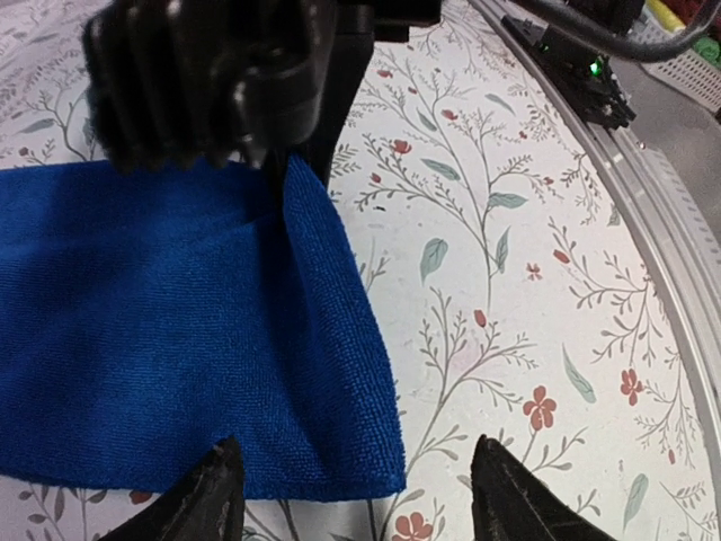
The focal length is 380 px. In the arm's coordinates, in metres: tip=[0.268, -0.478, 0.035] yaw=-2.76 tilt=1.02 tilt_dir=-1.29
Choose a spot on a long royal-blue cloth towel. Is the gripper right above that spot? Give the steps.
Long royal-blue cloth towel: at (176, 318)
Where the gripper would land: (358, 459)
Error right in the image ~ -0.061 m
Error up in the image ~ 0.044 m
Image right, in the arm's axes = (cos(yaw), sin(yaw)) = (cos(-2.76), sin(-2.76)) = (-0.928, -0.372)
Image up, in the arm's axes = (-sin(yaw), cos(yaw)) = (0.372, -0.928)
Move = error right * image right + error up * image up = -0.061 * (-0.928, -0.372) + 0.044 * (0.372, -0.928) = (0.073, -0.018) m
Target = tip + move = (0.268, -0.478) + (0.073, -0.018) = (0.341, -0.496) m
Length of the move = sqrt(0.073**2 + (-0.018)**2) = 0.075 m
Lined up (within 0.02 m)? 0.075 >= 0.02, so no
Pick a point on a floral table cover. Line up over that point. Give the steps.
Floral table cover: at (519, 309)
Where the gripper would land: (358, 459)
Error right in the image ~ 0.080 m
Error up in the image ~ 0.066 m
Image right, in the arm's axes = (cos(yaw), sin(yaw)) = (cos(-2.76), sin(-2.76)) = (-0.928, -0.372)
Image up, in the arm's axes = (-sin(yaw), cos(yaw)) = (0.372, -0.928)
Move = error right * image right + error up * image up = 0.080 * (-0.928, -0.372) + 0.066 * (0.372, -0.928) = (-0.050, -0.091) m
Target = tip + move = (0.268, -0.478) + (-0.050, -0.091) = (0.218, -0.569) m
Length of the move = sqrt((-0.050)**2 + (-0.091)**2) = 0.104 m
Lined up already (within 0.02 m)? 0.104 >= 0.02, so no
